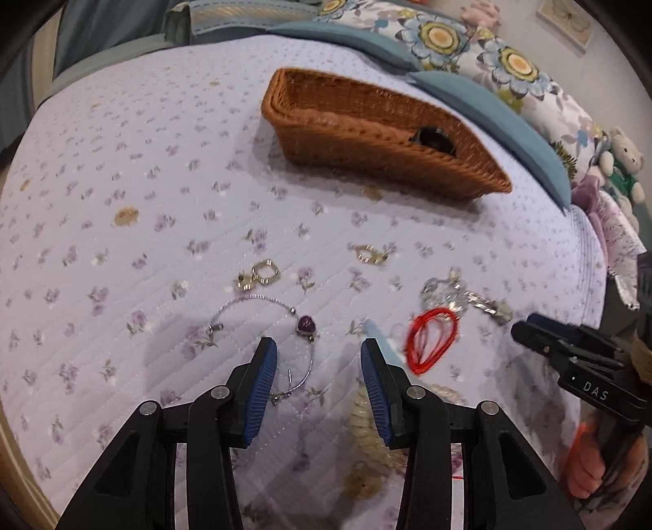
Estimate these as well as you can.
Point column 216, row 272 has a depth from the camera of 14.2 cm.
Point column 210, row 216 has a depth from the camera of 16.2 cm.
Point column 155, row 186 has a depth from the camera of 16.2 cm.
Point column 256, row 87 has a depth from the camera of 31.7 cm.
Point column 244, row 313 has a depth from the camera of 13.5 cm.
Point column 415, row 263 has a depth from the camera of 19.5 cm.
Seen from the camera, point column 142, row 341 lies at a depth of 10.7 cm.
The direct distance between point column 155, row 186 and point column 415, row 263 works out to 22.3 cm.
